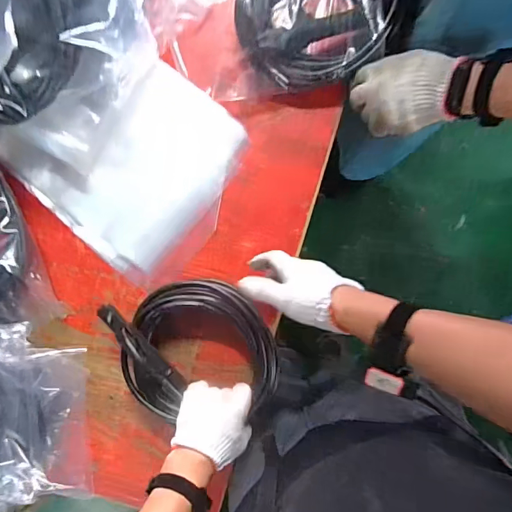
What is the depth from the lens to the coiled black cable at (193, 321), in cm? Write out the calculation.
Opposite edges: (120, 350), (277, 350)
True size across the line of sight ≈ 23.5 cm
Apparent size = 277 − 120 = 157 px
Focal length ≈ 420 px
Depth = focal length × true size / apparent size = 420 × 23.5 / 157 = 62.9 cm
